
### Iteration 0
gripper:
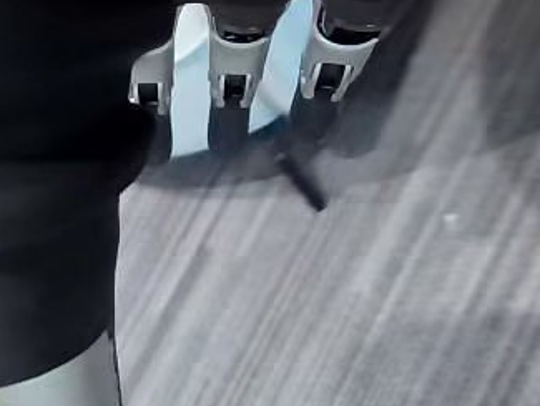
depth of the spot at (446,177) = 63.4 cm.
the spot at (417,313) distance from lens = 57.1 cm.

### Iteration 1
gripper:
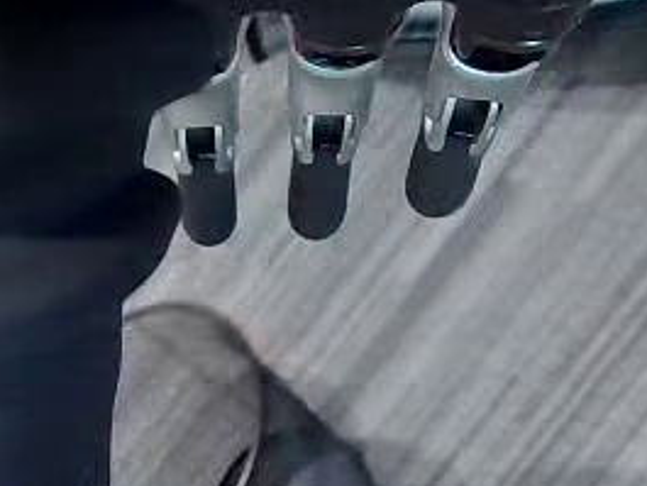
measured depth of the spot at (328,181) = 19.2 cm.
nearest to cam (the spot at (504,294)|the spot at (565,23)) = The spot at (565,23).
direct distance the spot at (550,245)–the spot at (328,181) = 61.7 cm.

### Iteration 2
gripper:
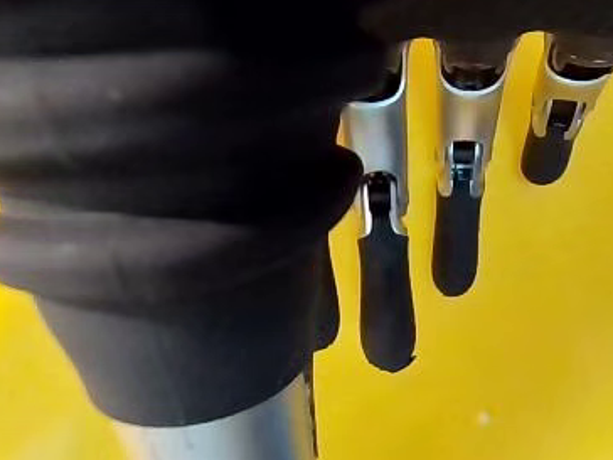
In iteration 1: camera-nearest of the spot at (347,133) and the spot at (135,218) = The spot at (135,218).
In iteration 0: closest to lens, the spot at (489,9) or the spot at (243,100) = The spot at (243,100).
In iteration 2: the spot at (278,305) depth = 6.1 cm.
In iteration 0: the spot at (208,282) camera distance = 71.0 cm.
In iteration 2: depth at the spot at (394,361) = 14.0 cm.
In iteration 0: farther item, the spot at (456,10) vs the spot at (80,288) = The spot at (456,10).
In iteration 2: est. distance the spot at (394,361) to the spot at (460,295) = 3.0 cm.
